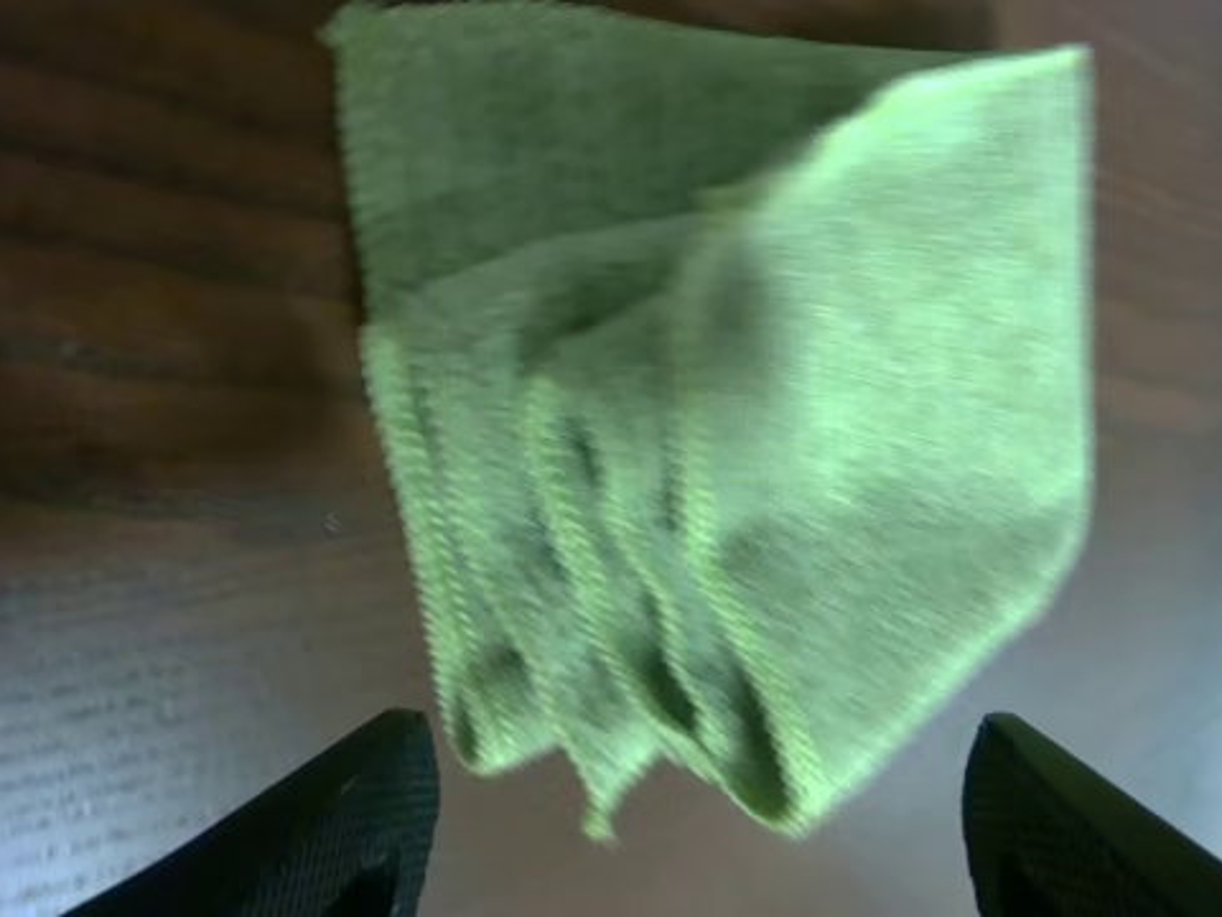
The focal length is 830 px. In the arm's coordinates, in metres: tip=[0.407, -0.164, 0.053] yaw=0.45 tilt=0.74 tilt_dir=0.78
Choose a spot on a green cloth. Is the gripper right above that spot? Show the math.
Green cloth: pixel (724, 238)
Where the gripper would land: (507, 632)
Offset right in the picture ≈ 0.033 m
Offset up in the picture ≈ 0.059 m
Picture right, in the arm's axes = (cos(yaw), sin(yaw)) = (cos(0.45), sin(0.45)) = (0.900, 0.435)
Picture up, in the arm's axes = (-sin(yaw), cos(yaw)) = (-0.435, 0.900)
Move = offset right × picture right + offset up × picture up = 0.033 × (0.900, 0.435) + 0.059 × (-0.435, 0.900) = (0.004, 0.067) m
New position = tip + move = (0.407, -0.164) + (0.004, 0.067) = (0.411, -0.097) m
Length of the move = √(0.004² + 0.067²) = 0.067 m
Lined up (within 0.02 m)? 0.067 ≥ 0.02, so no
